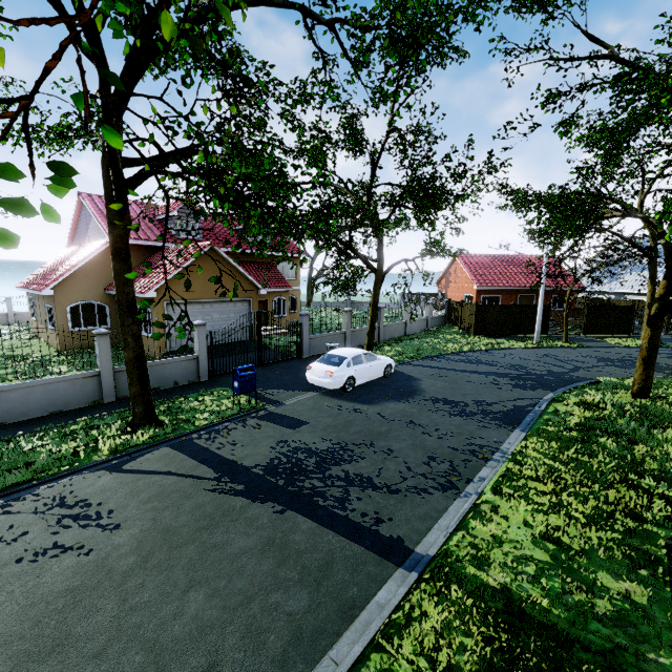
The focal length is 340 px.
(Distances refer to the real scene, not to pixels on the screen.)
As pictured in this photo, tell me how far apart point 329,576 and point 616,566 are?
14.1 feet

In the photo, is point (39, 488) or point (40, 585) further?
point (39, 488)

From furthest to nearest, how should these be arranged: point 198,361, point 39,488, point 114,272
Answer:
point 198,361 → point 114,272 → point 39,488

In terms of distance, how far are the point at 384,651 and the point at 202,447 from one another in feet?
20.7

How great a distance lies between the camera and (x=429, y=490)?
708 cm

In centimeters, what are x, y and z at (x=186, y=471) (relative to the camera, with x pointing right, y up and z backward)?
(-341, -310, -765)

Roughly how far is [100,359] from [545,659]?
42.4ft

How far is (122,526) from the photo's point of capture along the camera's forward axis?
594 centimetres

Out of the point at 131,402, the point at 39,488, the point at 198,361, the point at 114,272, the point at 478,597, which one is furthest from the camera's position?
the point at 198,361

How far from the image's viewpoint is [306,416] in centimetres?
1084

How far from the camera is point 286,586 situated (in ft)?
15.8

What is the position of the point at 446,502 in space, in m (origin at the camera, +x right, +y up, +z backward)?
(2.22, -3.34, -6.74)

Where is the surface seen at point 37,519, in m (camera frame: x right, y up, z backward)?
(-5.43, -3.33, -6.11)

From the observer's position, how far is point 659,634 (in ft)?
13.5

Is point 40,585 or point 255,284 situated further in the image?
point 255,284

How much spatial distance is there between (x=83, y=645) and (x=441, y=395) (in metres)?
11.5

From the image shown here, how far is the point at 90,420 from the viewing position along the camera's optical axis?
33.0ft

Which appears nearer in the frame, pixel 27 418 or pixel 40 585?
pixel 40 585

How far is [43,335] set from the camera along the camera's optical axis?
21766mm

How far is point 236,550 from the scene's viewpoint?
17.9 feet

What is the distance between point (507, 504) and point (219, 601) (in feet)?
17.7

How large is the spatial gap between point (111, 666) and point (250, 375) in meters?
7.76

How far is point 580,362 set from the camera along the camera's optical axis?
60.7ft
